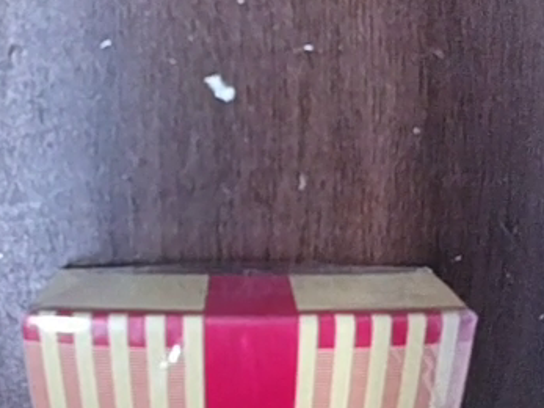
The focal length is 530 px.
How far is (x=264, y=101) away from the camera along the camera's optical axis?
0.270ft

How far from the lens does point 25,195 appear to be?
0.08m

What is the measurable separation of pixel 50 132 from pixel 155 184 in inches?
0.77

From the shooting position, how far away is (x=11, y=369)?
0.294 feet

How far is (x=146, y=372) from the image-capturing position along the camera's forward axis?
0.07 metres

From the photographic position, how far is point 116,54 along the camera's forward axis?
0.08 metres

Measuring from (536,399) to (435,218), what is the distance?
49 millimetres

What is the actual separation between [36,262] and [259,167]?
0.04 metres

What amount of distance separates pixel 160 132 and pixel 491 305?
0.218ft

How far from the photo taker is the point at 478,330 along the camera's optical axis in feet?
0.31

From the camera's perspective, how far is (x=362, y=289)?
0.261 feet

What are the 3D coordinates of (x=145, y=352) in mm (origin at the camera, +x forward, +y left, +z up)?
(68, 17, -20)

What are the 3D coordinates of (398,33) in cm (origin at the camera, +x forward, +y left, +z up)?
(8.1, -2.1, 2.7)

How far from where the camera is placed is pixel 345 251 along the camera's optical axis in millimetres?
88

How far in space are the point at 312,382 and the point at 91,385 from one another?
0.101 feet

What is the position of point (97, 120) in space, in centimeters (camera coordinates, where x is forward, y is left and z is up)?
(8.1, 2.8, 1.4)

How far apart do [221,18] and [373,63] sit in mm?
25

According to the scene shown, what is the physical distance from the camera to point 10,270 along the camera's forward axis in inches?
3.36
